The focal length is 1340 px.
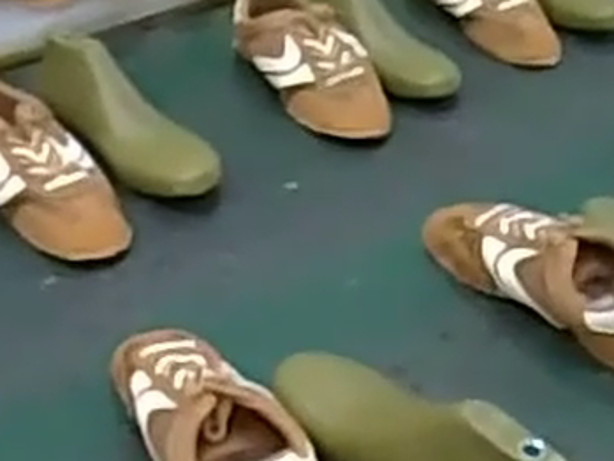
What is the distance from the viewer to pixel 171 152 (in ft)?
3.60

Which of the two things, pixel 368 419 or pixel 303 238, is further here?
pixel 303 238

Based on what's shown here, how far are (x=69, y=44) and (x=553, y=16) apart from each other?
1.630 feet

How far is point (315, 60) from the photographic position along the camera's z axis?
1.21m

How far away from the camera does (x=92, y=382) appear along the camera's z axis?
926 mm

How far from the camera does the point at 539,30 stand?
1.30m

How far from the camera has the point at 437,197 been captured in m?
1.12

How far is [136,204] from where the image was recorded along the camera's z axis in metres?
1.10

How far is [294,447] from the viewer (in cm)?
81.8

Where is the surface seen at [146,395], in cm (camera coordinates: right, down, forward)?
(-10.1, 10.5, 86.3)

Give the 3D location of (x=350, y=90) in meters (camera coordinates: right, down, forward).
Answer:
(0.040, -0.125, 1.200)

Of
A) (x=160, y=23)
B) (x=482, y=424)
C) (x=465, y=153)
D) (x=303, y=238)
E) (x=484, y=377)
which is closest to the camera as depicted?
(x=482, y=424)

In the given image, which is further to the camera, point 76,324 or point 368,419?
point 76,324

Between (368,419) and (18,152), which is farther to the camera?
(18,152)

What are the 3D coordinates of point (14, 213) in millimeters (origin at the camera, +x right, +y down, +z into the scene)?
(-224, -13, 1062)

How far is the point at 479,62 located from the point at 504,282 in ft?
1.28

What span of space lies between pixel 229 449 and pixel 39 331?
212 millimetres

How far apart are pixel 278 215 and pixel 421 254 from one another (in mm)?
126

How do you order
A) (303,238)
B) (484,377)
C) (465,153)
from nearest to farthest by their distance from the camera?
(484,377) < (303,238) < (465,153)

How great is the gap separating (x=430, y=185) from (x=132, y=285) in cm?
27.3

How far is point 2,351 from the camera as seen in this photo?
963 mm

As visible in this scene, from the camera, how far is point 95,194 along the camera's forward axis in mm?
1070

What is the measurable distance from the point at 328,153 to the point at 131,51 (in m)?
0.25
